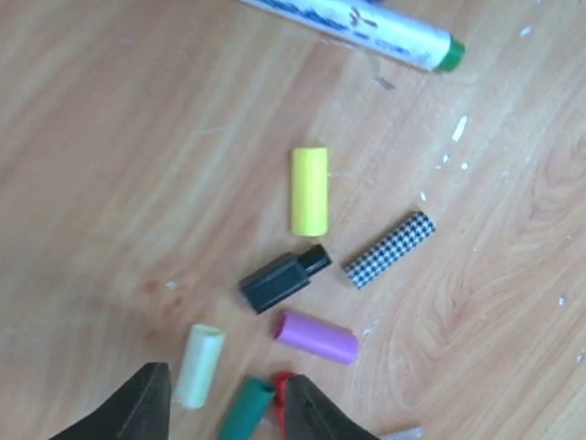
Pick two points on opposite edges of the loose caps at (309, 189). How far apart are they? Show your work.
Physical size ≈ 3.1 cm
Edge pixels: (308, 237), (310, 147)
Apparent size = √((310 − 308)² + (237 − 147)²) = 90 px
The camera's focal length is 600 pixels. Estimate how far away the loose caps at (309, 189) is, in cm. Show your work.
Distance = focal length × physical size ÷ apparent size = 600 × 3.1 ÷ 90 = 20.7 cm
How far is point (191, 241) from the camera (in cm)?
22.0
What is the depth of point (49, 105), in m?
0.21
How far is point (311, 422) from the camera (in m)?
0.11
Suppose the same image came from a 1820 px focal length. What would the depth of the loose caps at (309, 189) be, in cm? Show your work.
Distance = focal length × physical size ÷ apparent size = 1820 × 3.1 ÷ 90 = 62.7 cm
